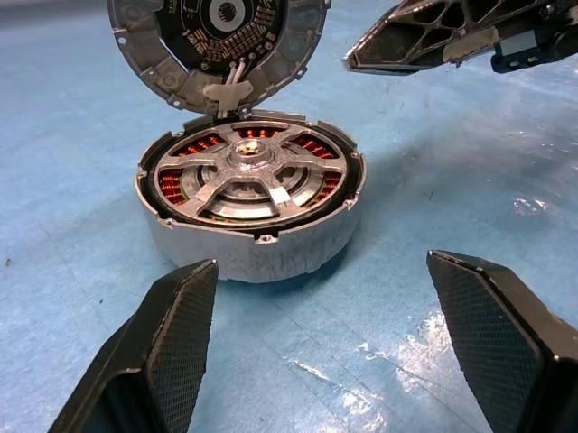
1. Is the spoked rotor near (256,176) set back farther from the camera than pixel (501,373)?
yes
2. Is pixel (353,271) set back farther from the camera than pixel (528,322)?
yes
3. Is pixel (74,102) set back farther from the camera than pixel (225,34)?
yes
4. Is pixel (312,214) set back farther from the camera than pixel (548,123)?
no
